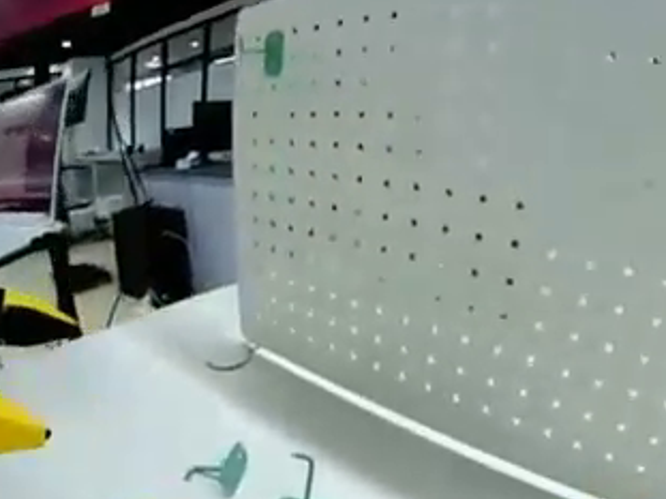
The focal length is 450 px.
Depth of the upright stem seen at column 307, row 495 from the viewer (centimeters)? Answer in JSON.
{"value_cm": 27}
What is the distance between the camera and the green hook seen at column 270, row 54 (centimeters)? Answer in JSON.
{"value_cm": 39}
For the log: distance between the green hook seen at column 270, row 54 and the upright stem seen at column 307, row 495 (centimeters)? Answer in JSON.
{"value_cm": 37}
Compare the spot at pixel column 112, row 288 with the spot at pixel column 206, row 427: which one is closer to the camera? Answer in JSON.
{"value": "spot at pixel column 206, row 427"}
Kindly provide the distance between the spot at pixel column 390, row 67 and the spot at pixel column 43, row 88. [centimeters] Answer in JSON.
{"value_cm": 65}
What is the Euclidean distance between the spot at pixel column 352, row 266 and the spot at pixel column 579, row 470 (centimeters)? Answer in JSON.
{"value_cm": 24}
